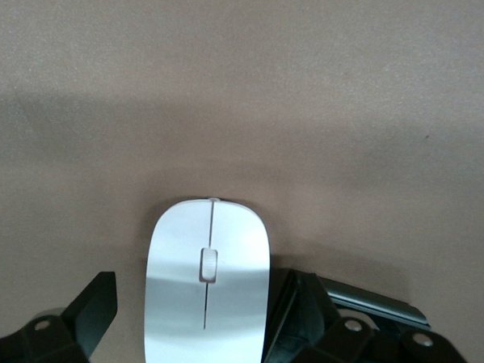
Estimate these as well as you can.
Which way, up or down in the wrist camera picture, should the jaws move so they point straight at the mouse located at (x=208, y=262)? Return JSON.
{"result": "up"}
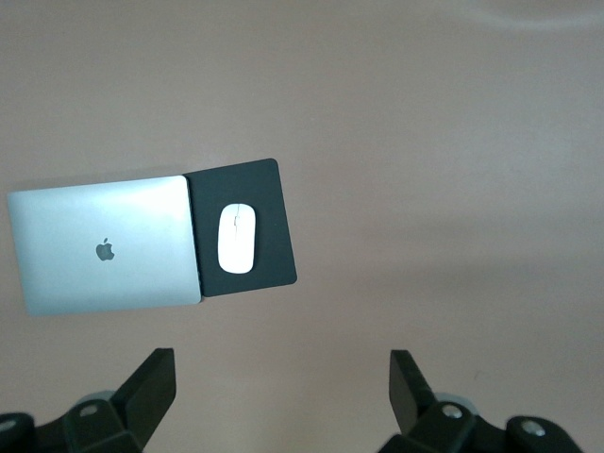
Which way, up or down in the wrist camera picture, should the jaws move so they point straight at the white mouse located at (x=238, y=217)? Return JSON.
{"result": "up"}
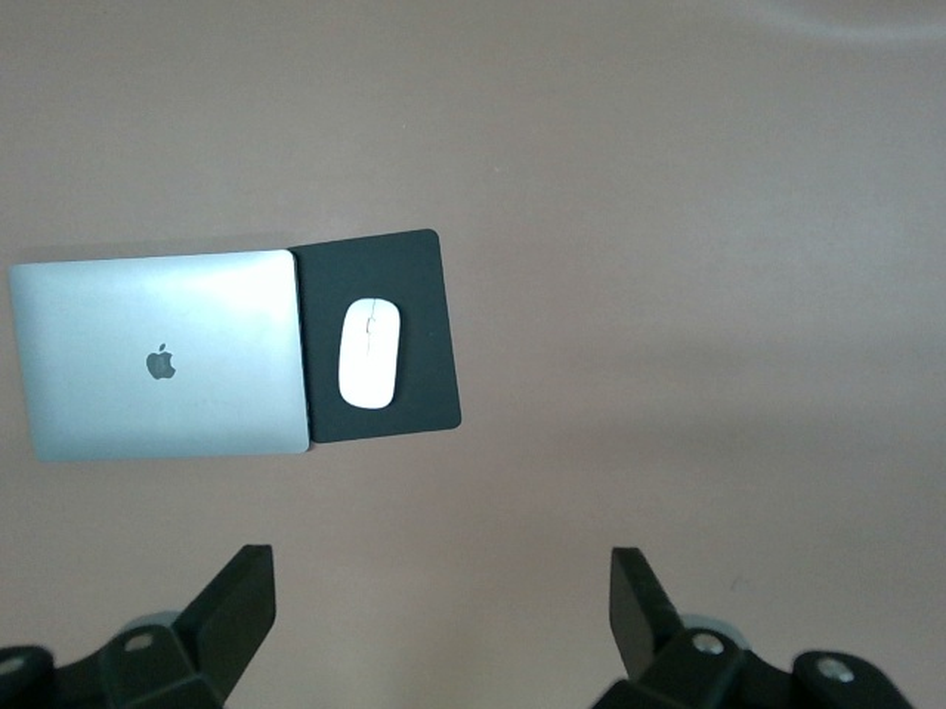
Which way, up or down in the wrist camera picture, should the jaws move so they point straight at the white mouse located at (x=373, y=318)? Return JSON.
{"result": "up"}
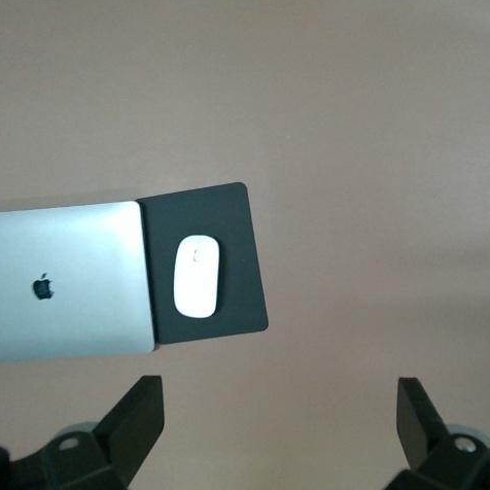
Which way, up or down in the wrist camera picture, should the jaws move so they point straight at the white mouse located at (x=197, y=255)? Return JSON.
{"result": "up"}
